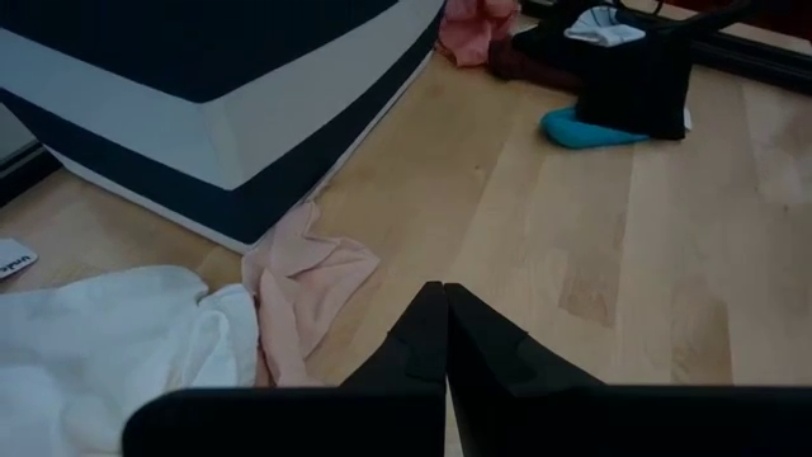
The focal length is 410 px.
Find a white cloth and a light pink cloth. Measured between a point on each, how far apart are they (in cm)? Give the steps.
White cloth: pixel (114, 343), depth ≈ 24.0 cm
Light pink cloth: pixel (305, 282), depth ≈ 28.8 cm
Offset in the image plane ≈ 10.6 cm
Depth offset = 28.8 − 24.0 = 4.8 cm
Distance = √(offset in the image plane² + depth offset²) = √(10.6² + 4.8²) = 11.6 cm
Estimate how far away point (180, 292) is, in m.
0.273
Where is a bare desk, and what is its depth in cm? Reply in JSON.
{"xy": [609, 279], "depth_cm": 33.5}
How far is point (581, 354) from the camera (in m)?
0.292
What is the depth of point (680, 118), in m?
0.456
